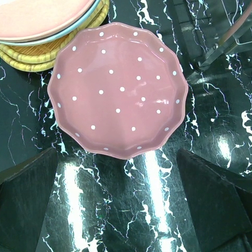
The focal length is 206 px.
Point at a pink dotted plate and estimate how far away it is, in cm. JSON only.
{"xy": [117, 90], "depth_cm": 29.9}
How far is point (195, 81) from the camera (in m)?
0.338
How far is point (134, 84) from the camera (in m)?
0.304
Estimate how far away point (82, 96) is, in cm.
29.1
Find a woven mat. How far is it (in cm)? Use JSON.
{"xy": [26, 54], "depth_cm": 28.7}
